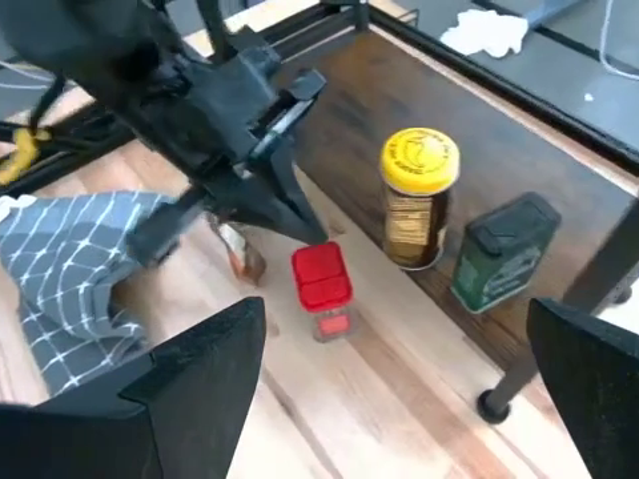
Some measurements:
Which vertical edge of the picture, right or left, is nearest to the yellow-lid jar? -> right
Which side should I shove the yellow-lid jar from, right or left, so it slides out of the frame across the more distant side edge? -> right
